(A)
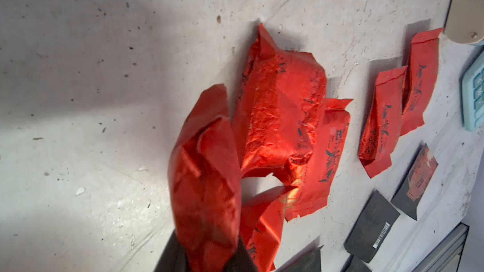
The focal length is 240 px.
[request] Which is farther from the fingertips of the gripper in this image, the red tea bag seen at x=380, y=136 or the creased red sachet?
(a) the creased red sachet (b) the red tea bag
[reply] (a) the creased red sachet
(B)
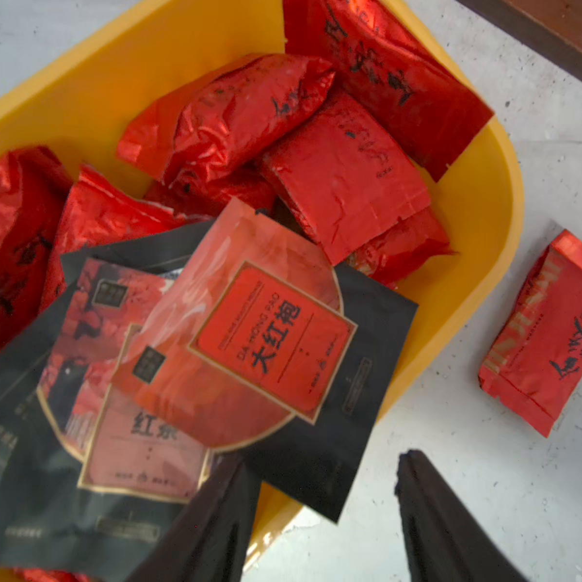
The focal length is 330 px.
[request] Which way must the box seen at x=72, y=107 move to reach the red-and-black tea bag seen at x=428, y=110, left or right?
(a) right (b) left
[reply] (a) right
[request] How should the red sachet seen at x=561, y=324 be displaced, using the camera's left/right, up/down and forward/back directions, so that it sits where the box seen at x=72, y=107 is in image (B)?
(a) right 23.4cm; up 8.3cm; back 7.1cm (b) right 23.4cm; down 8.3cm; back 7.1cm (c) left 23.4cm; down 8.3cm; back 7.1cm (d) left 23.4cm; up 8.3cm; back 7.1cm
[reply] (d) left 23.4cm; up 8.3cm; back 7.1cm
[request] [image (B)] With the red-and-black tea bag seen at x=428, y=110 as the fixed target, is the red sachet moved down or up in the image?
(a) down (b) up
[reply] (b) up
